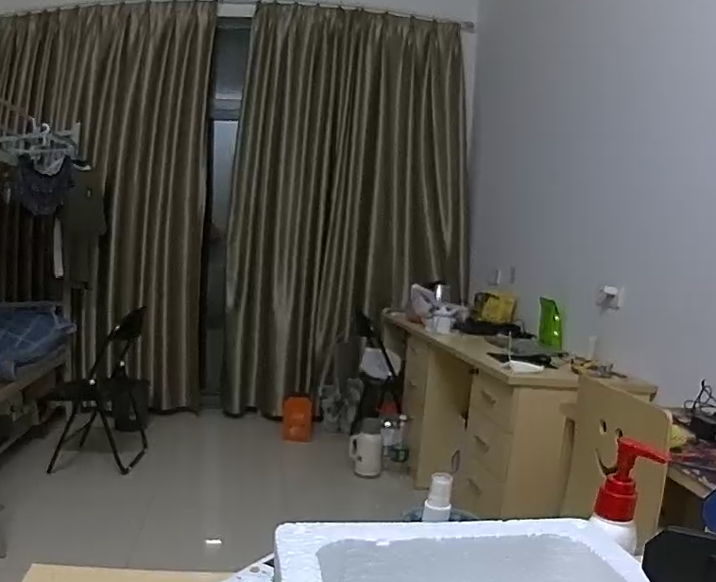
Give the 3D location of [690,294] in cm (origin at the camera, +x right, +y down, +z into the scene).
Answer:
(106.5, -4.4, 166.8)

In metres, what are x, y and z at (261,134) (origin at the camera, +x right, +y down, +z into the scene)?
(-0.590, -0.999, 3.540)

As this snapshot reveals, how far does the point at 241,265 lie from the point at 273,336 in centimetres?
48.9

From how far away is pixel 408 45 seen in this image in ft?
12.08

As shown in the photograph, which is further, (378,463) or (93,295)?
(93,295)

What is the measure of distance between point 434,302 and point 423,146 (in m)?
1.25

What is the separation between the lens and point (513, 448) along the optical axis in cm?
167.6

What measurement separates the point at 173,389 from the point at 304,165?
161.8 cm

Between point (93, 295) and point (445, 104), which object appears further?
point (445, 104)

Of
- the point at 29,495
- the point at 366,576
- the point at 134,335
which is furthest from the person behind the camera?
the point at 134,335

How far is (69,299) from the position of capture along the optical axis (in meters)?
3.31

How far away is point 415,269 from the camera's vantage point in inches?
148.40

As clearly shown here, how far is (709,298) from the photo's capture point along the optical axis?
1.58 meters

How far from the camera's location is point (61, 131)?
324.8 cm

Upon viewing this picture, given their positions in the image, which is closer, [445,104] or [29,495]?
[29,495]

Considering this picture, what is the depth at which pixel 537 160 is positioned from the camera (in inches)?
112.76

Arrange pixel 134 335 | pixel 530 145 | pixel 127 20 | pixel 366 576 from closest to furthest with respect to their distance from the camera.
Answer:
1. pixel 366 576
2. pixel 134 335
3. pixel 530 145
4. pixel 127 20

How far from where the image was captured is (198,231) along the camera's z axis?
11.572 ft

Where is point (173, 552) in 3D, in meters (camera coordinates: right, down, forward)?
(-0.657, 0.888, 1.813)

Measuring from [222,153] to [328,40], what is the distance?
1.01 meters

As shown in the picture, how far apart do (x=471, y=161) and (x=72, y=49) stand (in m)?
2.73

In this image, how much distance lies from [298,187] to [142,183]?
97.5 cm

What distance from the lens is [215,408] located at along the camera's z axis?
3721 millimetres
